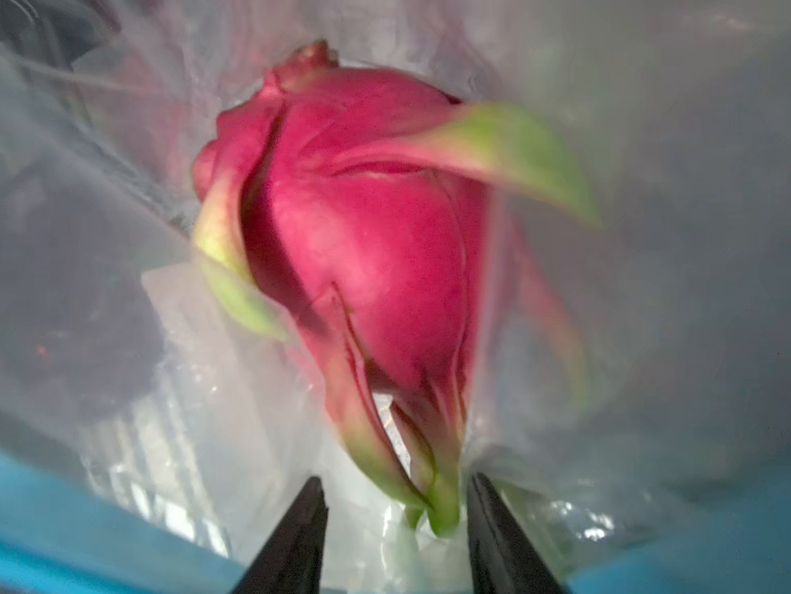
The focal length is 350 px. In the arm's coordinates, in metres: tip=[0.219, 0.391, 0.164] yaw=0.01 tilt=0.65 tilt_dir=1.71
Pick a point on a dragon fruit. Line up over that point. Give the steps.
Dragon fruit: at (349, 170)
Spot straight below the gripper: (401, 501)
Gap right in the picture ≈ -0.010 m
Gap up in the picture ≈ 0.075 m
Picture right, in the arm's axes = (cos(yaw), sin(yaw)) = (cos(0.01), sin(0.01)) = (1.000, 0.010)
Picture up, in the arm's axes = (-sin(yaw), cos(yaw)) = (-0.010, 1.000)
Move = gap right * picture right + gap up * picture up = -0.010 * (1.000, 0.010) + 0.075 * (-0.010, 1.000) = (-0.011, 0.075) m
New position = tip + move = (0.219, 0.391) + (-0.011, 0.075) = (0.208, 0.466) m
Length of the move = sqrt((-0.011)^2 + 0.075^2) = 0.076 m
Already lined up (within 0.02 m)? 0.076 >= 0.02, so no
